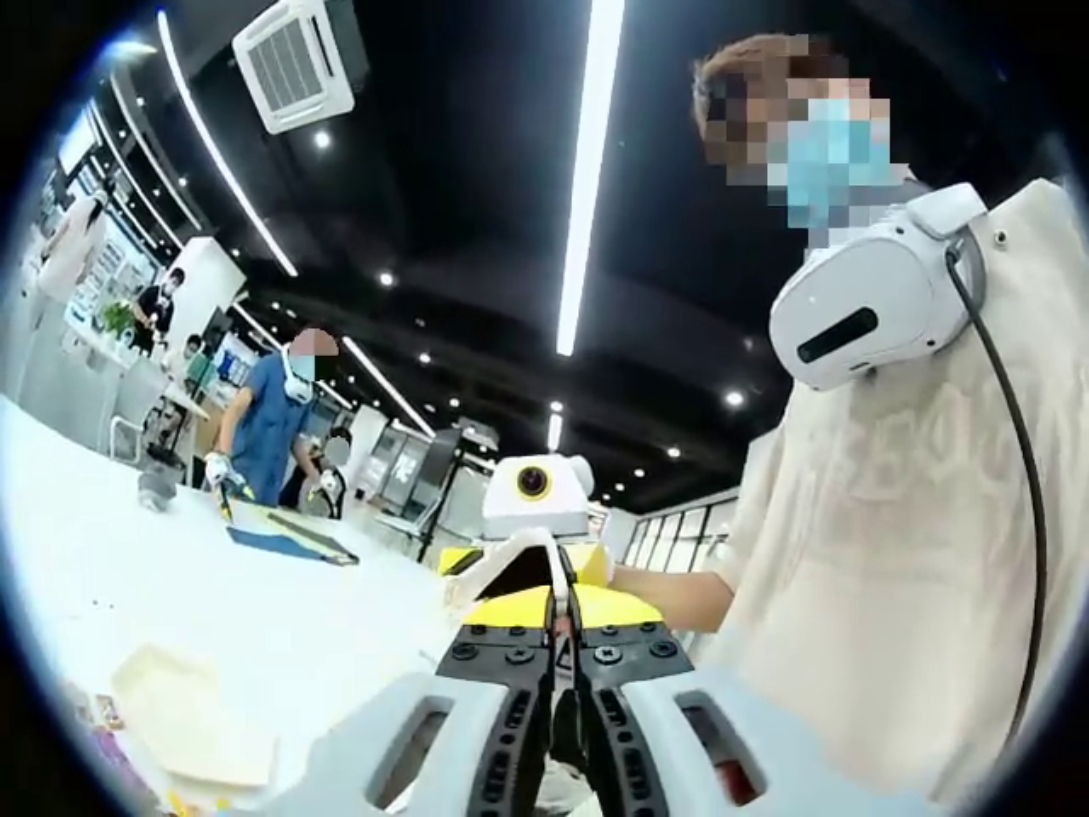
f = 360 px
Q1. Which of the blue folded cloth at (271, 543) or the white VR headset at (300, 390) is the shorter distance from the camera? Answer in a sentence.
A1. In the depth comparison of the blue folded cloth at (271, 543) and the white VR headset at (300, 390), the closer one is the blue folded cloth.

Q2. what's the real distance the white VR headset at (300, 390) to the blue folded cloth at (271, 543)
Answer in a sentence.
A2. The vector from the white VR headset at (300, 390) to the blue folded cloth at (271, 543) has a length of 28.1 inches.

